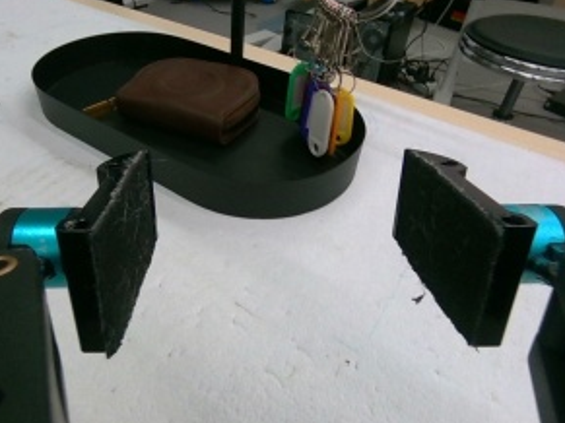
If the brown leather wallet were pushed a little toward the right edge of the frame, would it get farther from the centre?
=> no
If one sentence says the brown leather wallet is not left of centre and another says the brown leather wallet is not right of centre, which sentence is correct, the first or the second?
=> the second
